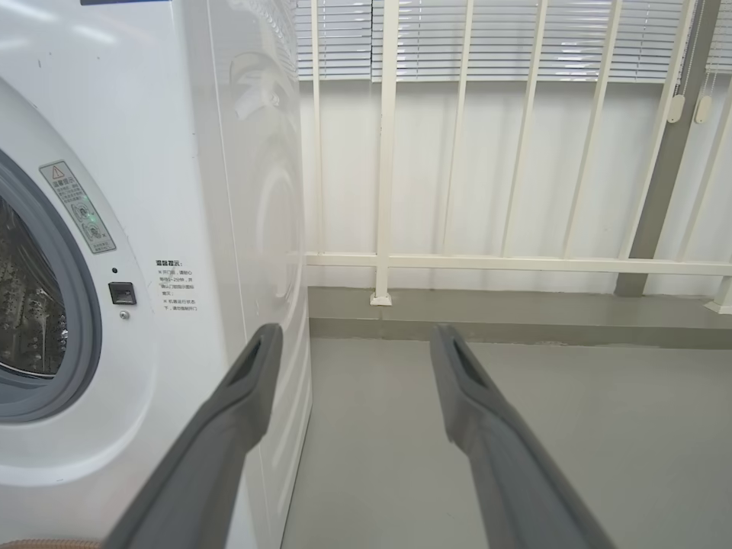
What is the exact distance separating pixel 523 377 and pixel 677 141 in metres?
0.911

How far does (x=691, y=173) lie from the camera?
128.8cm

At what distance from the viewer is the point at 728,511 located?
63.8 centimetres

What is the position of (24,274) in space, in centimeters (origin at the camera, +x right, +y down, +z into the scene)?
(-65.3, -0.1, 66.8)

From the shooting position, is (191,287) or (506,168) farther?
(506,168)

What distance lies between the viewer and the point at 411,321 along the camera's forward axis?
3.988 ft

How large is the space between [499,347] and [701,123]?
0.955 metres

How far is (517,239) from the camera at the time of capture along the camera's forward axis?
138.4cm

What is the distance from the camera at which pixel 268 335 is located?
98 mm

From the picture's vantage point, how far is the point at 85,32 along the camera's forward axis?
0.253 m

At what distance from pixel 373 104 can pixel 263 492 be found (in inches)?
46.32

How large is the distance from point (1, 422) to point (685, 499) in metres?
1.077

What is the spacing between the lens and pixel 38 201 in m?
0.307

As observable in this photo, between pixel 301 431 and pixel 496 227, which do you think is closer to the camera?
pixel 301 431

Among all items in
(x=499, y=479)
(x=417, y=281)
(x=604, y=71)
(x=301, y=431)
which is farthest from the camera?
(x=417, y=281)

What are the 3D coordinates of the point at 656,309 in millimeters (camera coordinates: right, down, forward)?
(998, 121, 1326)

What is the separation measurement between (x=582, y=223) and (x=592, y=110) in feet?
1.171

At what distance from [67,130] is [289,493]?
609 mm

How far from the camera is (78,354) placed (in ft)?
1.152

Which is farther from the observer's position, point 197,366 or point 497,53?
point 497,53

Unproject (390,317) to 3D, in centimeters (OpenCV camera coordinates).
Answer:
(7.8, 14.5, 124.0)

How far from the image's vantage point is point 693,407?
926 millimetres

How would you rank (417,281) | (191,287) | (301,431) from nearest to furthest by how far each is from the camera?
1. (191,287)
2. (301,431)
3. (417,281)
